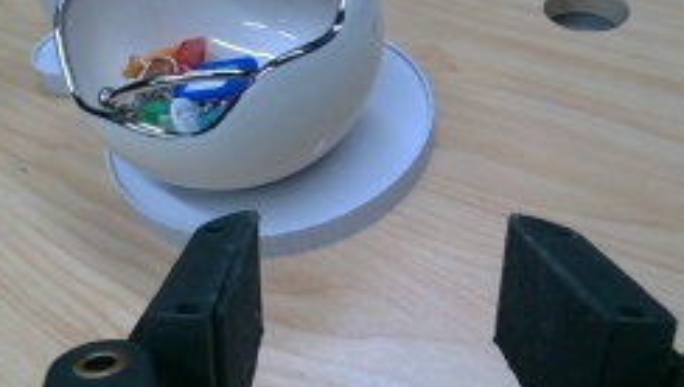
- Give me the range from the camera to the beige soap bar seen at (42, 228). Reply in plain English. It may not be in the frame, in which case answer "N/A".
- N/A
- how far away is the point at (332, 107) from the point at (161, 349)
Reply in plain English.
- Measured in 3D, the distance from the point at (161, 349) to the point at (332, 107) is 172 millimetres.
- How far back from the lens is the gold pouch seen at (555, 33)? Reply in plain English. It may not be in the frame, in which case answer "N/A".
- N/A
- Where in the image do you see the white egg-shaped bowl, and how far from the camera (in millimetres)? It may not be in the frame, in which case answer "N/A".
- (222, 74), 257 millimetres
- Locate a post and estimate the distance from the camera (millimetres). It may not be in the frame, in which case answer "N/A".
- N/A
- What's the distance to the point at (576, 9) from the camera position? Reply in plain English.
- The range from the camera to the point at (576, 9) is 406 millimetres.
